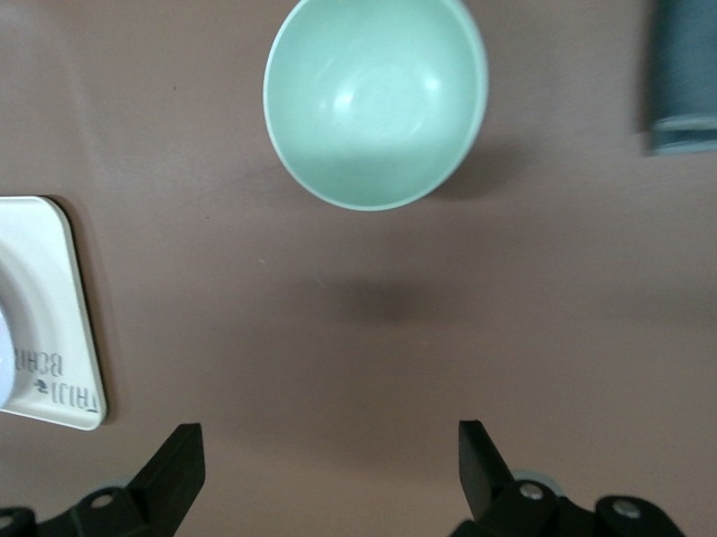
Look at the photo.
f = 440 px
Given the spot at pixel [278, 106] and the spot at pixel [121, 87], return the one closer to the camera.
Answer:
The spot at pixel [278, 106], I think.
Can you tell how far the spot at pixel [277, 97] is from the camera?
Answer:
27.8 cm from the camera.
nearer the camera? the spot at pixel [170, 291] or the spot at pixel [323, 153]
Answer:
The spot at pixel [323, 153] is nearer.
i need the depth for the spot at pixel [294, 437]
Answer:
Maybe 40.8 cm.
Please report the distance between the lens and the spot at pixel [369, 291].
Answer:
About 34.6 cm from the camera.
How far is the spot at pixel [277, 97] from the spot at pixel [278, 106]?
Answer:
Just about 0.5 cm.
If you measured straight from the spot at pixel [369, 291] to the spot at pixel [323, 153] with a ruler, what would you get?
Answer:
roughly 11.3 cm
